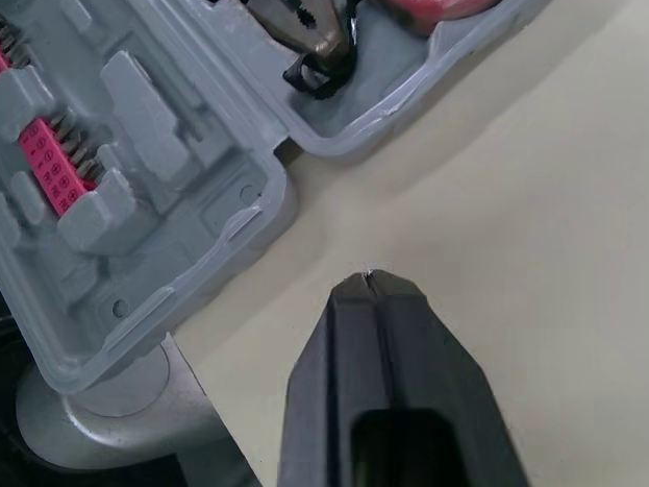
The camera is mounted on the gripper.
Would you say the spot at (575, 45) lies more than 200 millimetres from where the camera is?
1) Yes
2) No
2) No

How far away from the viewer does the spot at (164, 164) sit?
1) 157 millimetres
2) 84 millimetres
1) 157 millimetres

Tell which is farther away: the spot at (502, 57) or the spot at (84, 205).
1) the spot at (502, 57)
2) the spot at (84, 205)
2) the spot at (84, 205)

